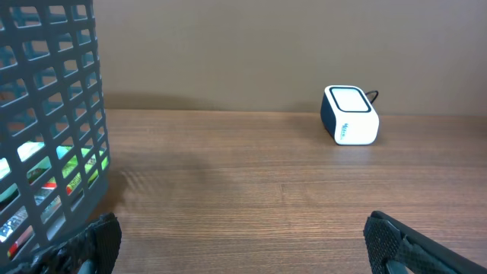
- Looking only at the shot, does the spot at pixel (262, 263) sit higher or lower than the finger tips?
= lower
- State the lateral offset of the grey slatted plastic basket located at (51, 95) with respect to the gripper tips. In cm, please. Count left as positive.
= 17
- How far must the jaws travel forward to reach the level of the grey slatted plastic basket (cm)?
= 13
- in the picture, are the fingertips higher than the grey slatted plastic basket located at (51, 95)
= no
